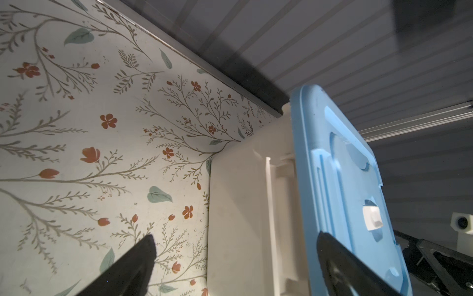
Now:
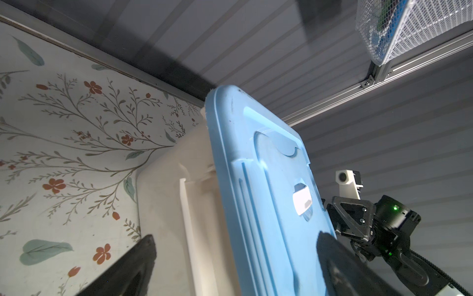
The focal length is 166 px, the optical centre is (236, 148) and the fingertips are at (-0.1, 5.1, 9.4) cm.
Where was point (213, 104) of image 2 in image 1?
[299, 99]
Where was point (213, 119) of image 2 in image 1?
[297, 111]
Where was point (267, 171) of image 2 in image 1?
[340, 172]
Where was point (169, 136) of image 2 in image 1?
[240, 132]
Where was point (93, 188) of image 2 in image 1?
[188, 161]
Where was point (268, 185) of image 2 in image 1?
[340, 185]
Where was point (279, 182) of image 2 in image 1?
[350, 188]
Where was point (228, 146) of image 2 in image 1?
[309, 136]
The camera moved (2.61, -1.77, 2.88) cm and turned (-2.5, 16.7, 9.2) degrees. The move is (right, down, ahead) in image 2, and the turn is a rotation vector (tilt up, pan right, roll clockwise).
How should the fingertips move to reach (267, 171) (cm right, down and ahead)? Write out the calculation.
Same point in image 1: (340, 172)
Lens distortion: small
Corrected for the turn = (340, 172) rotated by (2.5, -16.7, -9.2) degrees = (283, 151)
Shift in y = 151 - 171 = -20 px
Pixels from centre = 151 - 148 = 3 px
Depth = (focal length * move down - pixels from centre * move ahead) / shift = (166 * (-1.77) - 3 * 2.88) / (-20) = (-293.82 - 8.64) / (-20) = -302.46 / (-20) = 15.1 cm
Right of the camera = (x - centre x) * depth / focal length = (267 - 236) * 15.1 / 166 = 2.8 cm
Down from the camera = (y - centre y) * depth / focal length = (171 - 148) * 15.1 / 166 = 2.1 cm
From the fingertips = (right, down, depth) - fingertips = (2.8, 2.1, 15.1) - (-0.1, 5.1, 9.4) = (2.9, -3.0, 5.7) cm
Between the fingers? no
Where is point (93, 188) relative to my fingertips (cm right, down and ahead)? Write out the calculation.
Same point in image 1: (188, 161)
Lens distortion: small
Corrected for the turn = (188, 161) rotated by (2.5, -16.7, -9.2) degrees = (132, 168)
Shift in x = 132 - 93 = 39 px
Pixels from centre = 132 - 236 = -104 px
Depth = (focal length * move right - pixels from centre * move ahead) / shift = (166 * 2.61 - (-104) * 2.88) / 39 = (433.26 - (-299.52)) / 39 = 732.78 / 39 = 18.8 cm
Right of the camera: about -16.2 cm
Down from the camera: about 4.3 cm
From the fingertips = (right, down, depth) - fingertips = (-16.2, 4.3, 18.8) - (-0.1, 5.1, 9.4) = (-16.1, -0.8, 9.4) cm
Between the fingers? no
